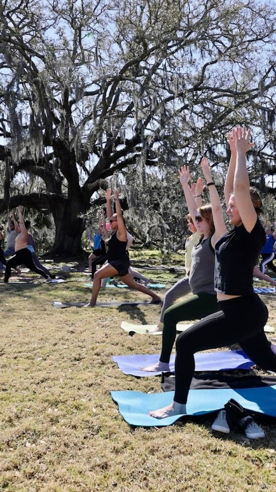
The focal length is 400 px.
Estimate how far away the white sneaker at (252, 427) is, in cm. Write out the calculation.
Opposite edges: (244, 417), (258, 439)
Real size across the line of sight ≈ 17.4 cm
Size in pixels = √((258 − 244)² + (439 − 417)²) = 26 px
Depth = focal length × real size / size in pixels = 400 × 17.4 / 26 = 267.7 cm
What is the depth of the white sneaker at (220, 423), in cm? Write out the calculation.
Opposite edges: (223, 410), (223, 433)
Real size across the line of sight ≈ 15.7 cm
Size in pixels = 433 − 410 = 23 px
Depth = focal length × real size / size in pixels = 400 × 15.7 / 23 = 273.0 cm
